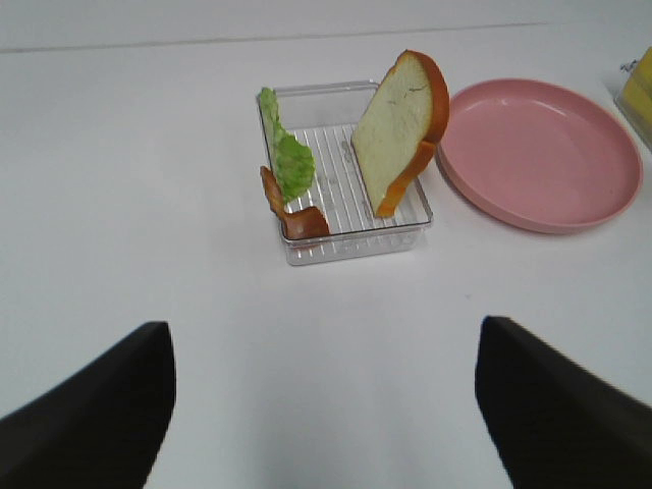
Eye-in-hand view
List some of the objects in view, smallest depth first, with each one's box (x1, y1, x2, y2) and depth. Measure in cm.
1. bread slice: [351, 50, 449, 217]; 45.0 cm
2. green lettuce leaf: [259, 88, 316, 203]; 51.0 cm
3. pink plate: [439, 79, 643, 233]; 54.7 cm
4. clear plastic tray: [275, 82, 432, 265]; 55.3 cm
5. yellow object: [615, 47, 652, 150]; 58.8 cm

